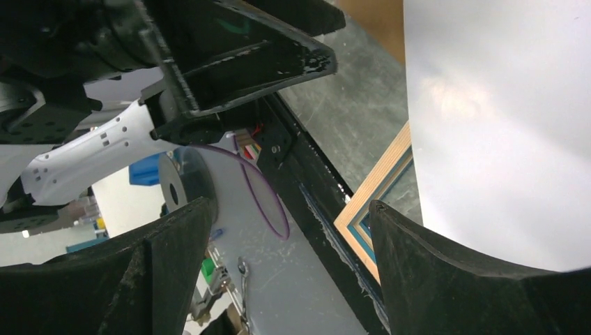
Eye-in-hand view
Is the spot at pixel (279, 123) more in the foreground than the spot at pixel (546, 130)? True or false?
false
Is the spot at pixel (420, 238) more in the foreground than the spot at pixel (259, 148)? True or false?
true
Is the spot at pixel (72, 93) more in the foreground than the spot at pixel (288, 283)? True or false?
true
